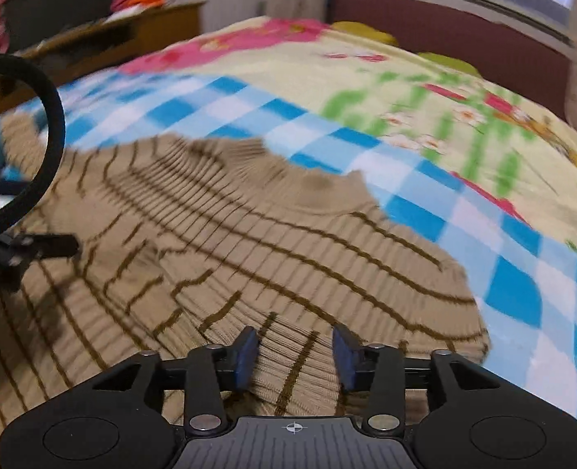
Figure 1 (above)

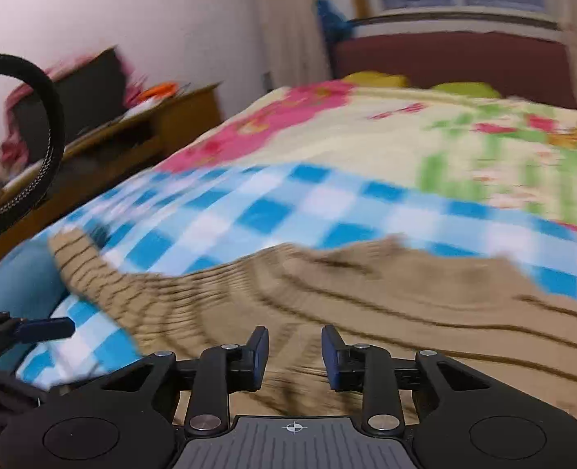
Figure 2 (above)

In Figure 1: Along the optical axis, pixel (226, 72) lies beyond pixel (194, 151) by 183 mm.
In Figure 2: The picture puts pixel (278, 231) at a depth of 358 mm.
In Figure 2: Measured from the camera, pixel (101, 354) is 241 mm away.
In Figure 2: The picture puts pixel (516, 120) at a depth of 569 mm.
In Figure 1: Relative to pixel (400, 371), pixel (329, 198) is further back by 188 mm.
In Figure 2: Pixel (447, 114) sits 676 mm from the camera.
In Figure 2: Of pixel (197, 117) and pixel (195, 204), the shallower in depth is pixel (195, 204).
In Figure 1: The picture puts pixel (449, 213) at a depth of 260 mm.
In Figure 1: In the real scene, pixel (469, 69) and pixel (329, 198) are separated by 1637 mm, point to point.
